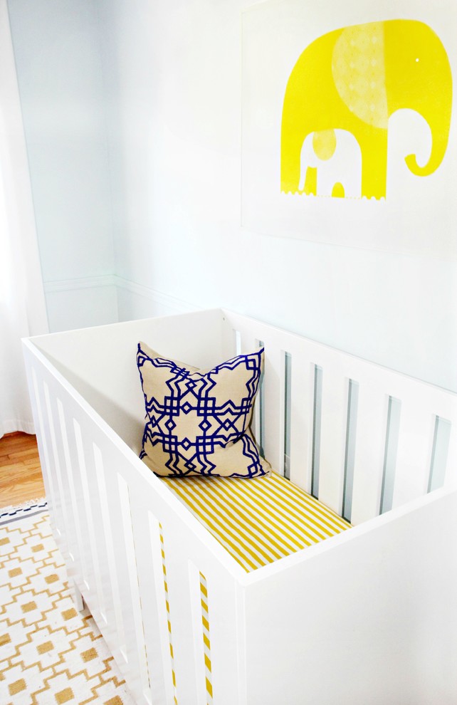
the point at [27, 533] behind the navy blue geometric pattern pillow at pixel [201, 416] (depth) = 0.5 m.
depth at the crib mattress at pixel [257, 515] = 3.0 m.
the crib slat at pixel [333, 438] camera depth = 3.1 m.
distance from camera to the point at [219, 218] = 3.7 m.
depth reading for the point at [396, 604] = 2.4 m.
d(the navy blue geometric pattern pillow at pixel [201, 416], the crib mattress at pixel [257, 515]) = 0.4 m.
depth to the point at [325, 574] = 2.2 m.
